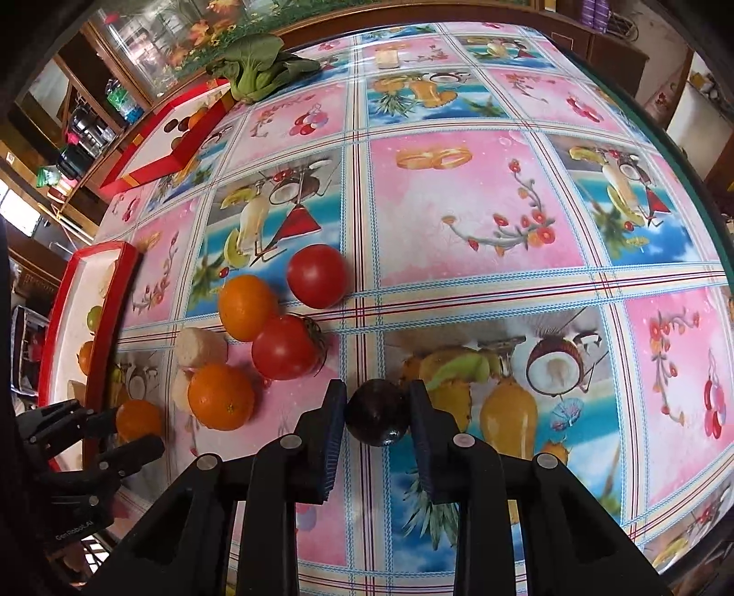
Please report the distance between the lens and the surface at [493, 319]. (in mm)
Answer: 132
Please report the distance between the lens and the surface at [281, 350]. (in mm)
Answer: 121
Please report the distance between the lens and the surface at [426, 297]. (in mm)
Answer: 143
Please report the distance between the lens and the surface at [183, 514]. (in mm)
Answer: 48
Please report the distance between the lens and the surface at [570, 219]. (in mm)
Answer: 140
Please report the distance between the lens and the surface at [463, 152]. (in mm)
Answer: 171
